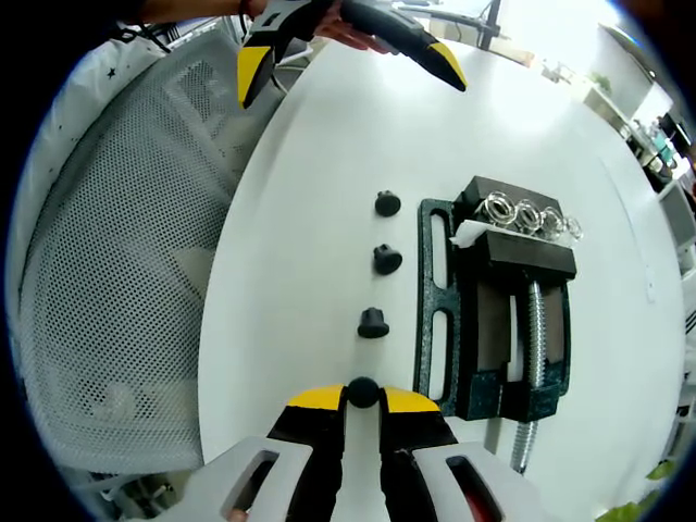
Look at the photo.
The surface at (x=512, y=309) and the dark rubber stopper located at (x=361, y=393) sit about 108 mm from each other.
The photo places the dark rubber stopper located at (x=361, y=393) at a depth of 117 mm.
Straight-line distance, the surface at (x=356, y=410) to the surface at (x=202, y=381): 116 mm.
